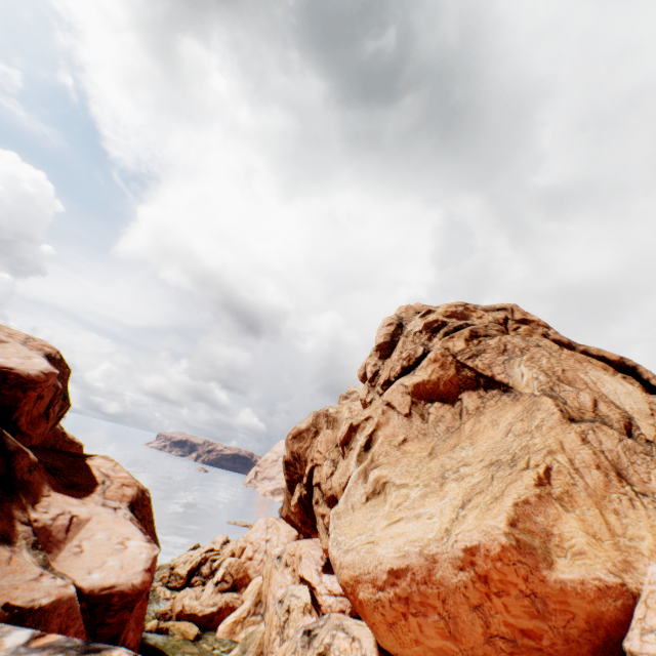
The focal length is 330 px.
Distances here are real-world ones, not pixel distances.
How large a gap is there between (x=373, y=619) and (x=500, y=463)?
891 centimetres

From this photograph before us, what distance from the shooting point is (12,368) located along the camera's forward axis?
2223 cm

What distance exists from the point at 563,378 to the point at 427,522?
13.8 metres

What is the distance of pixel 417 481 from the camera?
16906 millimetres

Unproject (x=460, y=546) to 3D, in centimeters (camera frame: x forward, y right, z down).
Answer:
(1288, 521, 859)

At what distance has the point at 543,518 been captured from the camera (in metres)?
13.5

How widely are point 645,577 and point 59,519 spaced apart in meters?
27.2

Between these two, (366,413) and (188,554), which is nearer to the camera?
(366,413)

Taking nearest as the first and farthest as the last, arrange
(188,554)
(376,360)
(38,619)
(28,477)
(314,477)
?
(38,619) < (28,477) < (314,477) < (376,360) < (188,554)

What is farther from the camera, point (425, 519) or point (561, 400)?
point (561, 400)

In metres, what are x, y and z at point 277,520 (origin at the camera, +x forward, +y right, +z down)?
(48.56, -7.51, 28.45)

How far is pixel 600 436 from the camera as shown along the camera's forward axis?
1703cm

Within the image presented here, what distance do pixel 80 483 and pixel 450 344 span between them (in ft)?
91.2

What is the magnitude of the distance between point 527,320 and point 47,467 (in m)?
39.5

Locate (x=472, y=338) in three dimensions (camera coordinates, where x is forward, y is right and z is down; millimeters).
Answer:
(24891, 10929, 817)

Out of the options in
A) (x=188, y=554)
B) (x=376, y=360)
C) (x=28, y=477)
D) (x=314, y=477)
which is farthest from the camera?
(x=188, y=554)

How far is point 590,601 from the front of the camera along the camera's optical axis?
11758 millimetres

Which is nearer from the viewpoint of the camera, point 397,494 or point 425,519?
point 425,519

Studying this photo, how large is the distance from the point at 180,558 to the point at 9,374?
42509 millimetres

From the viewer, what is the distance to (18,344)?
26234 mm

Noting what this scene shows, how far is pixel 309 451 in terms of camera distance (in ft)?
123

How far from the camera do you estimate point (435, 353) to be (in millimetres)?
23547

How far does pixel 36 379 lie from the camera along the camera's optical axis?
75.3 feet
